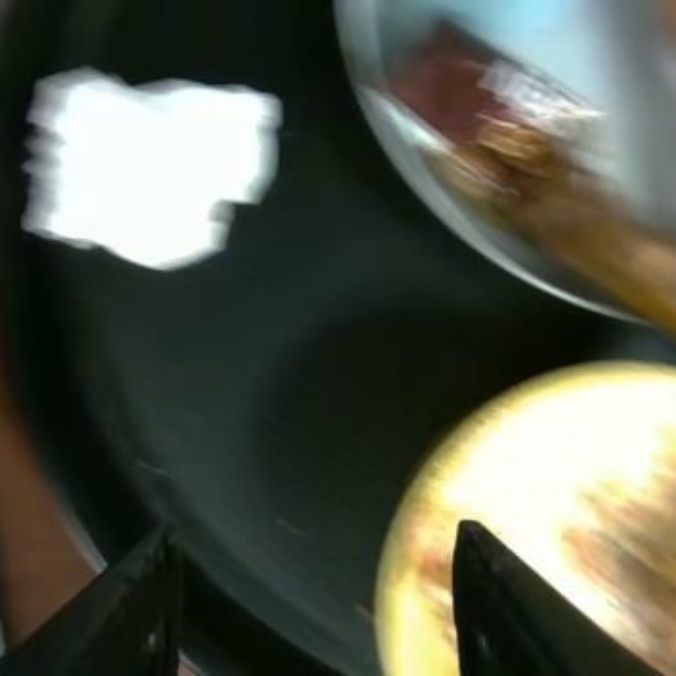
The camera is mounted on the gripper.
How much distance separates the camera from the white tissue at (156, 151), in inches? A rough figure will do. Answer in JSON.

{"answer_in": 7}

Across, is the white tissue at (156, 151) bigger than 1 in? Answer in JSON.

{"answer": true}

